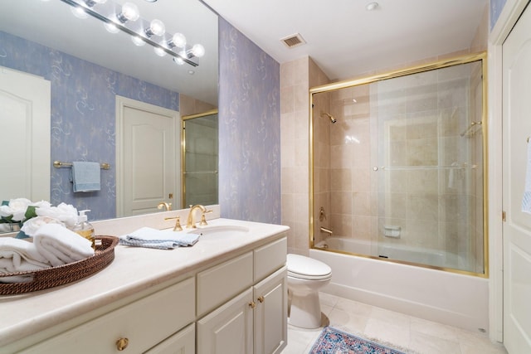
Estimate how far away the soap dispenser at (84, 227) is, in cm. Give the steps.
Edge pixels: (86, 209), (94, 249)
Real span ≈ 15.8 cm
Apparent span = √((94 − 86)² + (249 − 209)²) = 41 px
Focal length ≈ 240 px
Depth = focal length × real span ÷ apparent span = 240 × 15.8 ÷ 41 = 92.5 cm
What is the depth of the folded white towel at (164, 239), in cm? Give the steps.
Edge pixels: (120, 236), (195, 243)
Real span ≈ 33.0 cm
Apparent span = √((195 − 120)² + (243 − 236)²) = 75 px
Depth = focal length × real span ÷ apparent span = 240 × 33.0 ÷ 75 = 105.6 cm
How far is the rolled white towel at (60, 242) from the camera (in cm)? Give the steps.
Edge pixels: (33, 243), (92, 243)
Real span ≈ 16.9 cm
Apparent span = 92 − 33 = 59 px
Depth = focal length × real span ÷ apparent span = 240 × 16.9 ÷ 59 = 68.7 cm
